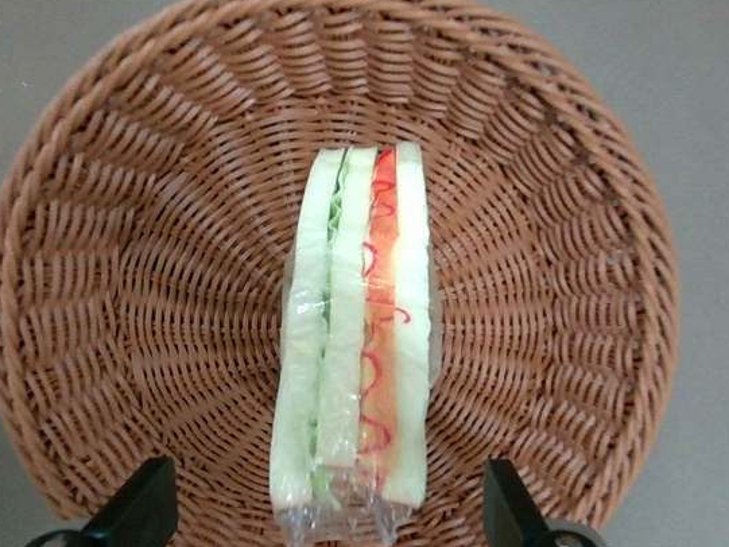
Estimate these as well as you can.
Input: From the camera's point of view, is pixel (173, 528) more than 9.9 centimetres away? True or false?
Output: True.
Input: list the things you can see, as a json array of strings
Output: ["wrapped sandwich", "round brown wicker basket", "black gripper fingers", "grey surface"]
Input: i need the depth for pixel (514, 23)
Use cm.
Output: In camera coordinates, pixel (514, 23) has a depth of 20.2 centimetres.
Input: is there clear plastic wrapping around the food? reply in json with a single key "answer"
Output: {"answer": "yes"}
Input: In terms of depth, which comes first from the camera: the sandwich at (356, 340) or the reddish-brown wicker basket at (113, 279)?
Output: Of the reddish-brown wicker basket at (113, 279) and the sandwich at (356, 340), the one nearer the lens is the sandwich.
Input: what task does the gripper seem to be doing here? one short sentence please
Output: it seems to be picking up a wrapped sandwich from a basket or placing it there.
